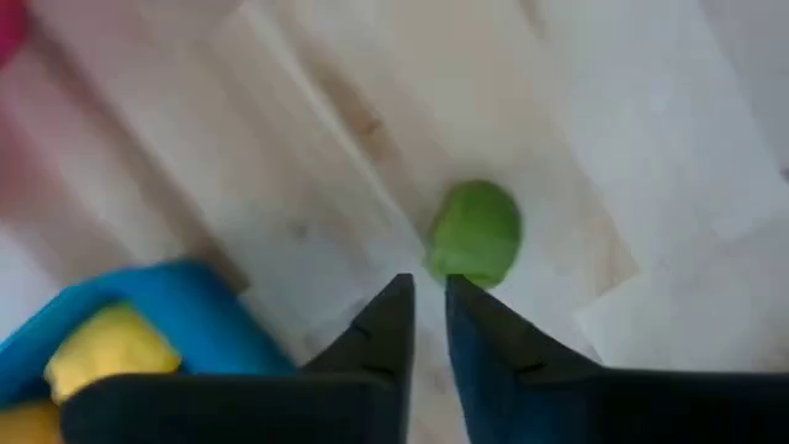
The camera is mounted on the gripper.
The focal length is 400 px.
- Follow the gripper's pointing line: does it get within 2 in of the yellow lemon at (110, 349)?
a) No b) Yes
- a
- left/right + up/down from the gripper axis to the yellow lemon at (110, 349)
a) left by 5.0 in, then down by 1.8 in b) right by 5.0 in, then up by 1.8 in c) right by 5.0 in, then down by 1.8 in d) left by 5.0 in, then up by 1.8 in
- a
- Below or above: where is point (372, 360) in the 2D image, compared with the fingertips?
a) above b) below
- b
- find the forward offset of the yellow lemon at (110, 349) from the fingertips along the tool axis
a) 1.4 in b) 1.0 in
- a
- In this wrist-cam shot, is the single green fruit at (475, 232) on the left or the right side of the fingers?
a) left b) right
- b
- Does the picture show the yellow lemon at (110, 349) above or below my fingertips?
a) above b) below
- b
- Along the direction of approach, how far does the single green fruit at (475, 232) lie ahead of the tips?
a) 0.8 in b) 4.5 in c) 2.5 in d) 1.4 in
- c
